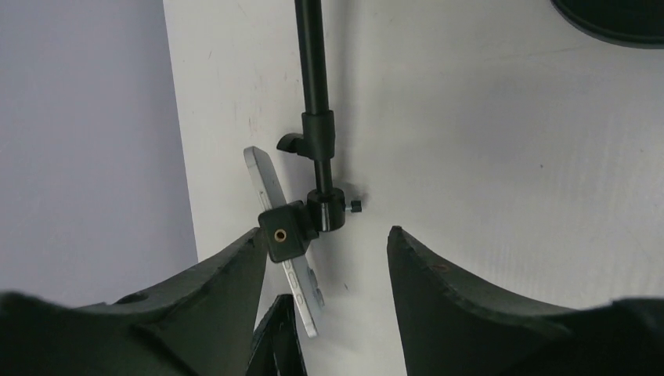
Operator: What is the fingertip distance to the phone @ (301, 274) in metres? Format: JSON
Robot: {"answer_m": 0.098}
